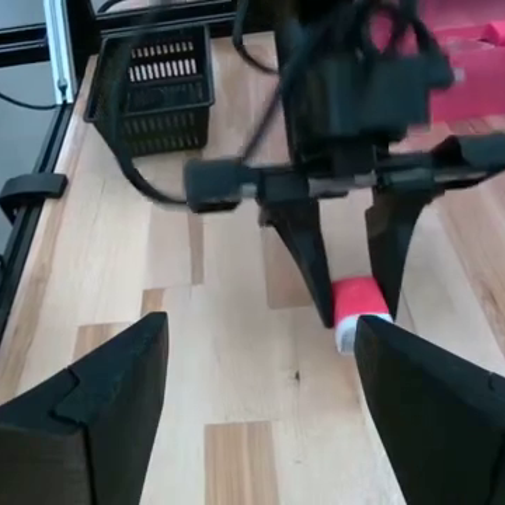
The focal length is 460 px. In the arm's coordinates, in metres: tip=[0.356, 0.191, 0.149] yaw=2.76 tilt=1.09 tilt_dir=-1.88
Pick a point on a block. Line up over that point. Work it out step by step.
Block: pixel (357, 300)
Where the gripper would land: (284, 500)
Error right in the picture ≈ 0.047 m
Error up in the picture ≈ 0.084 m
Picture right, in the arm's axes = (cos(yaw), sin(yaw)) = (cos(2.76), sin(2.76)) = (-0.928, 0.372)
Picture up, in the arm's axes = (-sin(yaw), cos(yaw)) = (-0.372, -0.928)
Move = error right × picture right + error up × picture up = 0.047 × (-0.928, 0.372) + 0.084 × (-0.372, -0.928) = (-0.075, -0.060) m
Goal = tip + move = (0.356, 0.191) + (-0.075, -0.060) = (0.281, 0.131) m
Distance to move = √((-0.075)² + (-0.060)²) = 0.096 m
Lined up already (within 0.02 m)? 0.096 ≥ 0.02, so no
